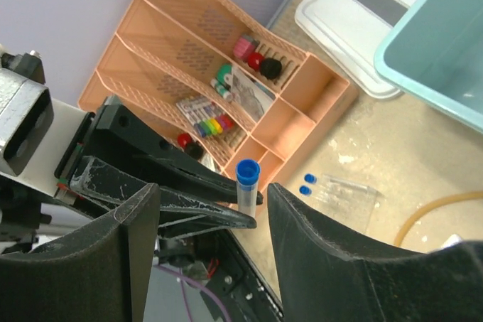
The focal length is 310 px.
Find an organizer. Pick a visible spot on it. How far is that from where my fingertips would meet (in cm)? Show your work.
Where the fingertips would meet: at (213, 188), depth ≈ 15.0 cm
Organizer: at (191, 19), depth ≈ 62.4 cm
Ahead = object depth - fingertip depth = 62.4 - 15.0 = 47.4 cm
Right of the fingertips ≈ -5.0 cm
Down from the fingertips ≈ -29.3 cm
Total distance = √(ahead² + right² + down²) = √(47.4² + (-5.0)² + (-29.3)²) = 55.9 cm
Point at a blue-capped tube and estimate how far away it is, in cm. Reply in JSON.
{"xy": [247, 167], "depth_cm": 17.4}
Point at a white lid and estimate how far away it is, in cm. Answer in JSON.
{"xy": [347, 30], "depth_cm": 53.0}
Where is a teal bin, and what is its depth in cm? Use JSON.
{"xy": [444, 52], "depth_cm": 38.0}
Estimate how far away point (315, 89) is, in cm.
54.0
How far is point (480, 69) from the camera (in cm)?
39.8
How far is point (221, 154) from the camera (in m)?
0.627
